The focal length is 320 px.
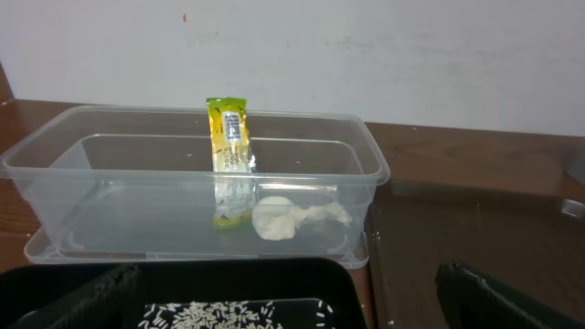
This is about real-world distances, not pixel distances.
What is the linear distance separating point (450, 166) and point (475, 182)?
45 mm

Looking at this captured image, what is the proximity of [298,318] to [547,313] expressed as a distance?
0.23 meters

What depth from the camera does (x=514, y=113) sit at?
1.972 feet

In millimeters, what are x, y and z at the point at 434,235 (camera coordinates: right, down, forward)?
(158, 79, 354)

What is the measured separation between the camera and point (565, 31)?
529 millimetres

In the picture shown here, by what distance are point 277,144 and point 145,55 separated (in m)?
0.35

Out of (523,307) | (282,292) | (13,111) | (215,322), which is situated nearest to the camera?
(523,307)

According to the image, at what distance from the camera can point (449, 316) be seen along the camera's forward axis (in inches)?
3.57

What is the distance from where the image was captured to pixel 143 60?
564mm

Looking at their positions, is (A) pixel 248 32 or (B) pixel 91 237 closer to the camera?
(B) pixel 91 237

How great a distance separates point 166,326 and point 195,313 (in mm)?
23

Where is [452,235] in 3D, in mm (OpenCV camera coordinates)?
(178, 79, 356)

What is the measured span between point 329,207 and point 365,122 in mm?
370

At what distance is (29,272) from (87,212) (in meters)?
0.06

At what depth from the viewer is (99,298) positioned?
0.07m

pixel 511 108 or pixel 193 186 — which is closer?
pixel 193 186

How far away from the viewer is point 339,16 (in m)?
0.52

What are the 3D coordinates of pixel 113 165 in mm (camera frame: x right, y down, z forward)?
(-220, 1, 386)

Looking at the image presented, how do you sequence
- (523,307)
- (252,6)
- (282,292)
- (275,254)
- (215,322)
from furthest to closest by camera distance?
1. (252,6)
2. (275,254)
3. (282,292)
4. (215,322)
5. (523,307)

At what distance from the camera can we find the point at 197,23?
0.53 meters

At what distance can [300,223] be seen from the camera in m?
0.29

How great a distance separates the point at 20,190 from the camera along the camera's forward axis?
25.4 cm

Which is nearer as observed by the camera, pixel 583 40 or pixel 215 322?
pixel 215 322
